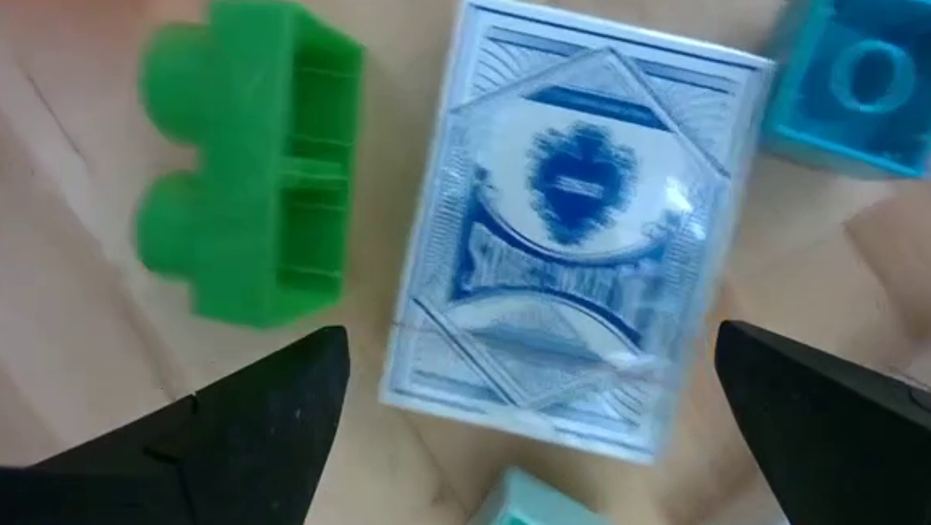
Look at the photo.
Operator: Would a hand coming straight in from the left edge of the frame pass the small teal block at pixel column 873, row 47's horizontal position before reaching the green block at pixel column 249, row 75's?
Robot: no
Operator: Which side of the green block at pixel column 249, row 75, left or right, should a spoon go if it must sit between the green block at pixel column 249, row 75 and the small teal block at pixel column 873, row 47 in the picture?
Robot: right
